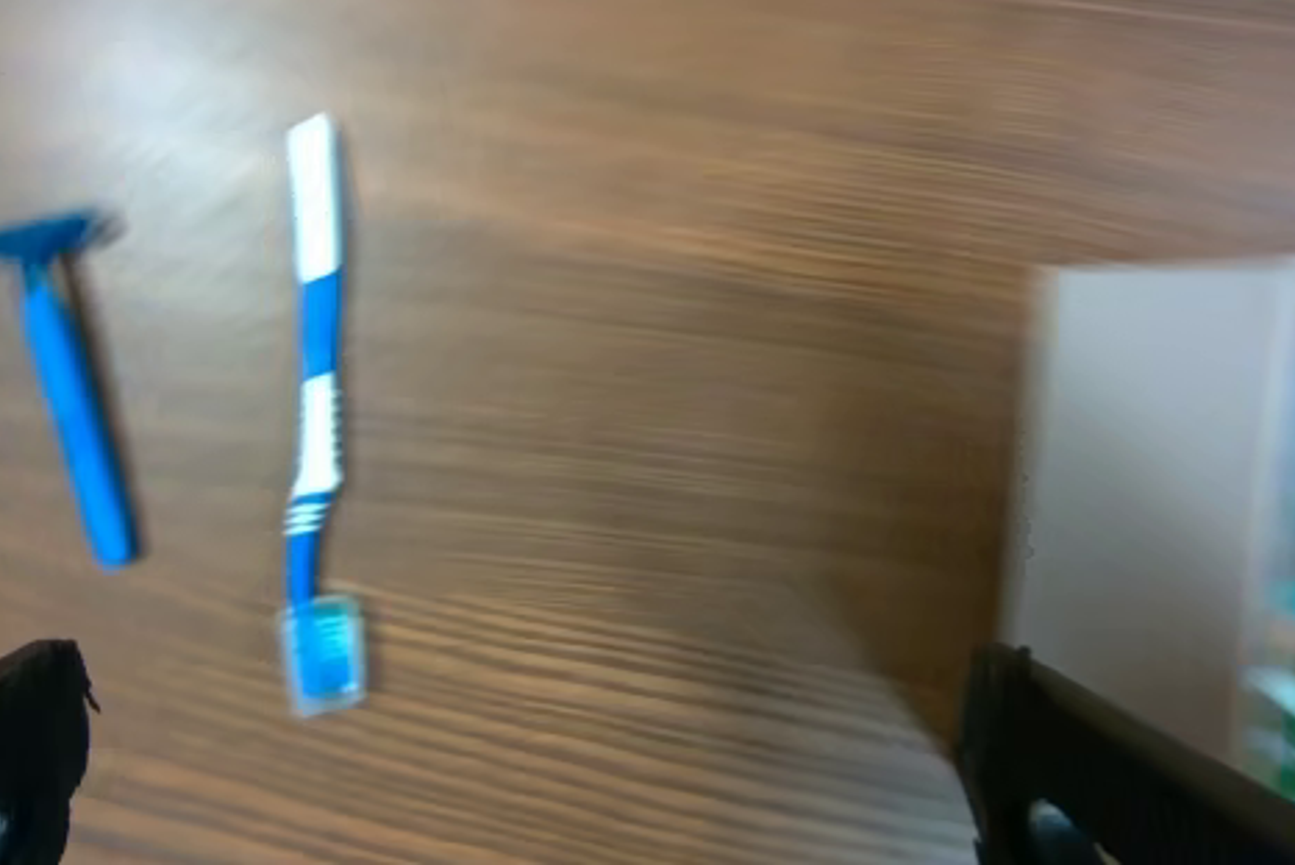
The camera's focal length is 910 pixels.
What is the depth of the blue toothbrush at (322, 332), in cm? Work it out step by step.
Actual size ≈ 19.2 cm
Opposite edges: (322, 115), (322, 710)
Apparent size = 710 - 115 = 595 px
Depth = focal length * actual size / apparent size = 910 * 19.2 / 595 = 29.4 cm
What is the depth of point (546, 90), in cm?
28.4
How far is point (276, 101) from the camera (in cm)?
28.4
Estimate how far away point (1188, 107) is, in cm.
28.3
